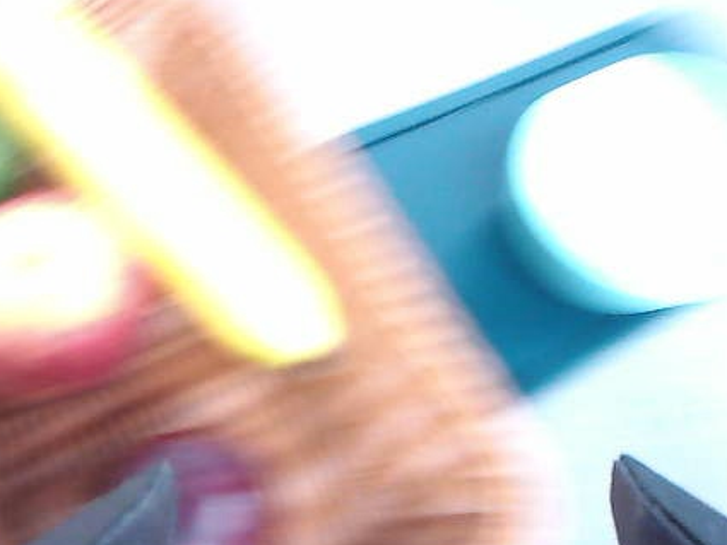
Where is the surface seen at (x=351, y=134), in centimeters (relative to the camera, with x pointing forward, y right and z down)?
(40.7, -0.6, -7.2)

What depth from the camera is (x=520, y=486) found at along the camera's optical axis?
0.271m

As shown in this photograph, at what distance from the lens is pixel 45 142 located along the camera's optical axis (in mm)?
298

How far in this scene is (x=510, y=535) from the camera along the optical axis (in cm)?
26.2

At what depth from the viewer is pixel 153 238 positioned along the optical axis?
1.010ft

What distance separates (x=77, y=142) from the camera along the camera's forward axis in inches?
11.68

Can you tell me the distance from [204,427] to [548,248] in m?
0.175

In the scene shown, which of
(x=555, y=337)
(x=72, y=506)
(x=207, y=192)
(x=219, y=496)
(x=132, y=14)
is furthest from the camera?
(x=555, y=337)

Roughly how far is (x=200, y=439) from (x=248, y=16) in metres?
0.264

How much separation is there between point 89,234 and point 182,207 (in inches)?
1.78

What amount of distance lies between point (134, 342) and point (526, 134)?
0.806 feet

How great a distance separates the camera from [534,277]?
1.260 ft

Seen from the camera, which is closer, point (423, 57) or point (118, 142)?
point (118, 142)

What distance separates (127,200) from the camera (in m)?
0.306

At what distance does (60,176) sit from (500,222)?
0.207 meters

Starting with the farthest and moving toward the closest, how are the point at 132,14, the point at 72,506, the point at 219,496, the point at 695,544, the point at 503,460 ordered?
the point at 132,14 > the point at 72,506 > the point at 503,460 > the point at 219,496 > the point at 695,544

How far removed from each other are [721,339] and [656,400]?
54 mm

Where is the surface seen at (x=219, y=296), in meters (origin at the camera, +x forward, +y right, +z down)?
(0.302, -0.055, 0.009)

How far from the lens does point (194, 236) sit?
0.308m

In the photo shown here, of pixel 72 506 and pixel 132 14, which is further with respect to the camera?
pixel 132 14

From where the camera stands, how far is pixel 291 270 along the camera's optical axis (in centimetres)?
31.6

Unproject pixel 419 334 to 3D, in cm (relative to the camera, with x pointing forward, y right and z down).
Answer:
(29.0, 2.1, 2.3)

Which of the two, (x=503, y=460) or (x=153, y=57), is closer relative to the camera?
(x=503, y=460)
